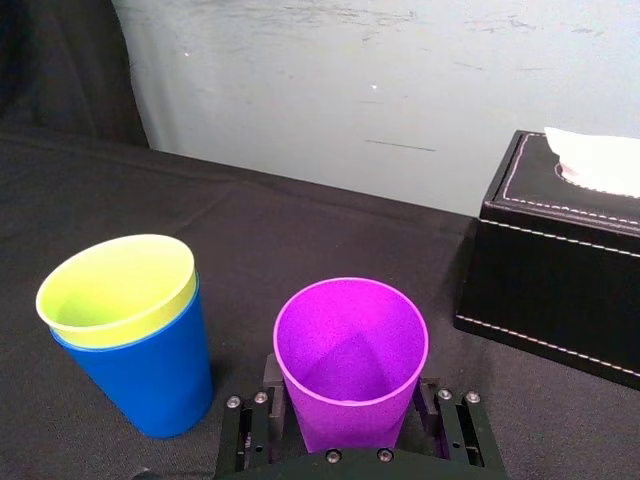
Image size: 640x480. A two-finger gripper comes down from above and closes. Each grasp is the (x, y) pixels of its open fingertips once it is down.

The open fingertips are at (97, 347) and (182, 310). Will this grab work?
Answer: No

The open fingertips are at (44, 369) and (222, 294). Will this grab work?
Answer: Yes

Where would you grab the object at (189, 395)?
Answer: [[39, 368], [222, 288]]

